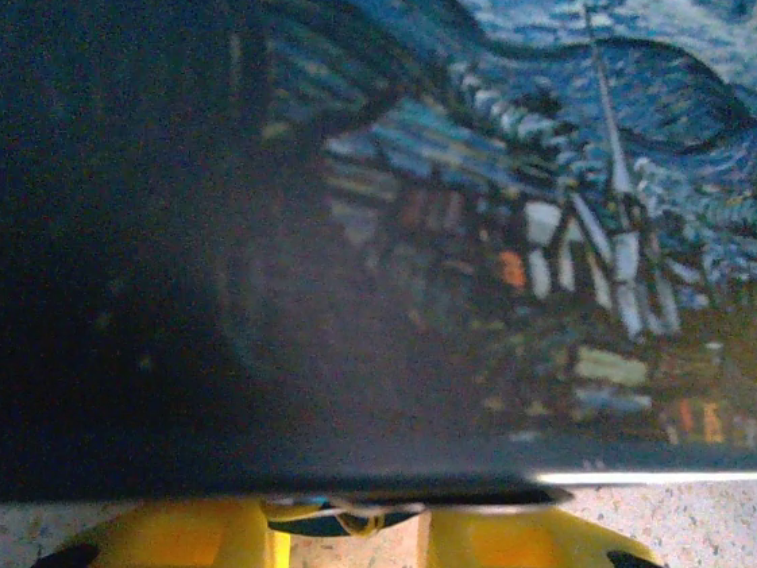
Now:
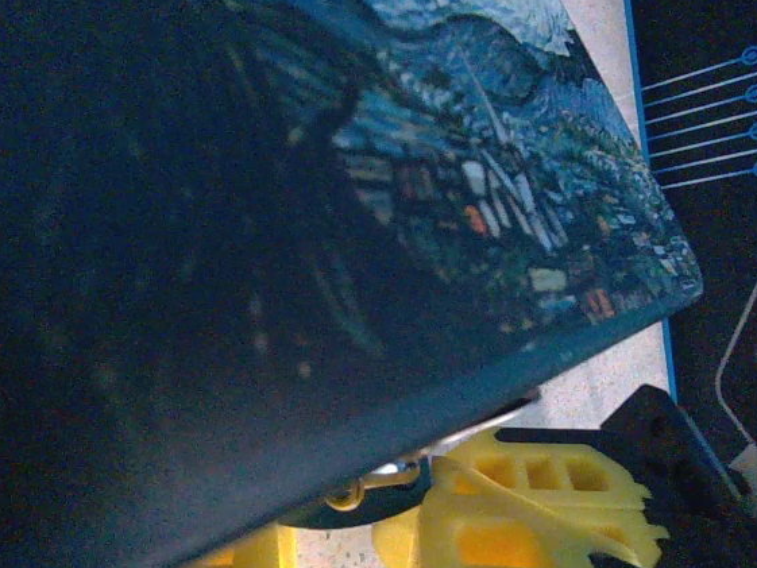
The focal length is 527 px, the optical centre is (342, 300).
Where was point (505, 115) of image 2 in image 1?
moved
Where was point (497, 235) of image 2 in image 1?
moved
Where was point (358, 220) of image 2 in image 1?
moved
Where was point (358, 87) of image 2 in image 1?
moved
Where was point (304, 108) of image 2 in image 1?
moved
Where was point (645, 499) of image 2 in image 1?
out of view
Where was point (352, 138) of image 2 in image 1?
moved
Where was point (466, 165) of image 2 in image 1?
moved
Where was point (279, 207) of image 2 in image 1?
moved
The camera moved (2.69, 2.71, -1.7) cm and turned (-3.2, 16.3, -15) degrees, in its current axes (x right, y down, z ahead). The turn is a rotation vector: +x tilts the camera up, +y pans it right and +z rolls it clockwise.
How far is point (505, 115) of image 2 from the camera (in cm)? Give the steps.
Same point in image 1: it moved, so can't triangulate
Depth by eye: about 8.0 cm
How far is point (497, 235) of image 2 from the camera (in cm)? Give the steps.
Same point in image 1: it moved, so can't triangulate
Depth by eye: about 6.8 cm
